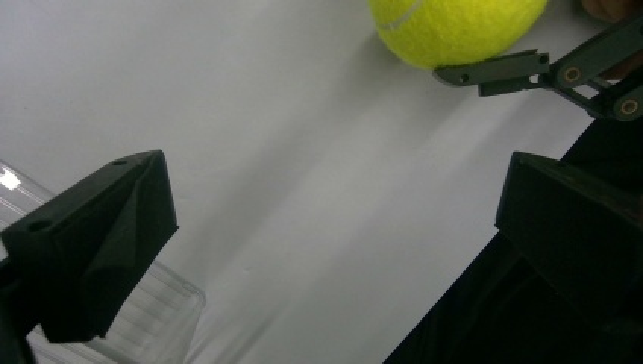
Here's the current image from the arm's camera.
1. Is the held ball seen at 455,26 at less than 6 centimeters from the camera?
no
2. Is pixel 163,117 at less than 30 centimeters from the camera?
yes
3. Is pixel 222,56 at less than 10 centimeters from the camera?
no
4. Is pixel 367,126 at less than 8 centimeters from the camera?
no
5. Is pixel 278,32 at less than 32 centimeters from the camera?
yes
